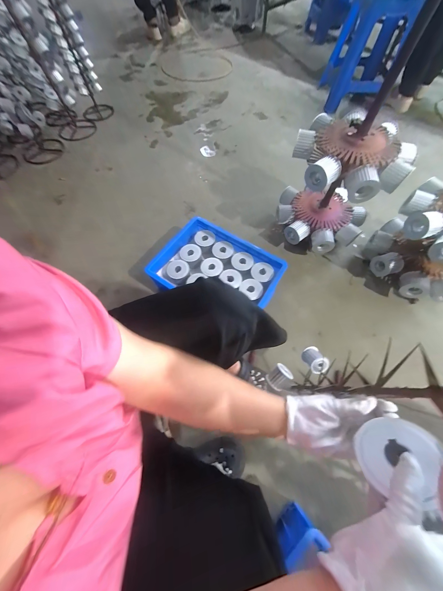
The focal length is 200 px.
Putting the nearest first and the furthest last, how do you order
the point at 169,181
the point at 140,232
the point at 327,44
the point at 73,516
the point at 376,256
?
the point at 73,516, the point at 376,256, the point at 140,232, the point at 169,181, the point at 327,44

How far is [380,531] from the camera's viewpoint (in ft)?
0.564

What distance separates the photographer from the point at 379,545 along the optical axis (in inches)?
6.56

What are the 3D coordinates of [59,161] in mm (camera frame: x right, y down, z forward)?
(-896, -741, 1126)

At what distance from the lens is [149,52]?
1.636 meters

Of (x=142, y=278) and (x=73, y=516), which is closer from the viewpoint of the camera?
(x=73, y=516)

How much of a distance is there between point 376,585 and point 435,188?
934 mm

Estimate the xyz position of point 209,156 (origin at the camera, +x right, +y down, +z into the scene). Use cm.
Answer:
(-6.9, -80.2, 117.1)

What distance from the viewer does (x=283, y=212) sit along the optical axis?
825 millimetres

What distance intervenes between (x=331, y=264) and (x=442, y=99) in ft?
4.734

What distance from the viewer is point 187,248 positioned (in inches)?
29.52

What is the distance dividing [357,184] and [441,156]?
3.882 feet

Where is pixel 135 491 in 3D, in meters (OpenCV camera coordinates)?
(-0.103, 0.233, 0.242)

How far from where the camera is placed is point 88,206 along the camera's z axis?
1019 millimetres

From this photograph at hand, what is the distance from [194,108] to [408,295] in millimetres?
1629

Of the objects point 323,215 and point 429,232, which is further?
point 323,215

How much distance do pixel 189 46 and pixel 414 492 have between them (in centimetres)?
288.1

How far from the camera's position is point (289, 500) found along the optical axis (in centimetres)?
53.9

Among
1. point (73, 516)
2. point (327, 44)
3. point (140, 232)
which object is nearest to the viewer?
point (73, 516)

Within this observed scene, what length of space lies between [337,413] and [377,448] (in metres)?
0.057

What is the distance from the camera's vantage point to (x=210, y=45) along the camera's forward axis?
1.812m

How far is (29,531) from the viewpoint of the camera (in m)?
0.169

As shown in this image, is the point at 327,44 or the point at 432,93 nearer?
the point at 432,93
